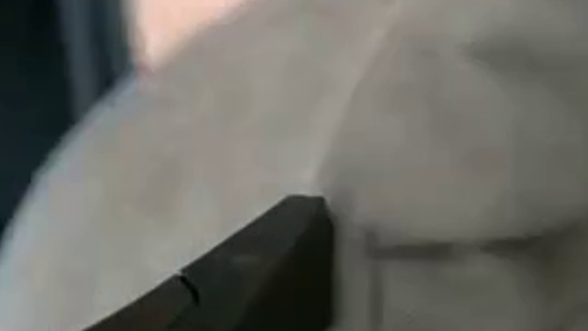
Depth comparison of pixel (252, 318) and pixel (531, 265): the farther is pixel (531, 265).
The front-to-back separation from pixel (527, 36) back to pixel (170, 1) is 63 mm.
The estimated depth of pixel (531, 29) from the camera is 101 mm.
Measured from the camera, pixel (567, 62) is 101 mm away.
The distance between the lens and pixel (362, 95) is 110 mm.
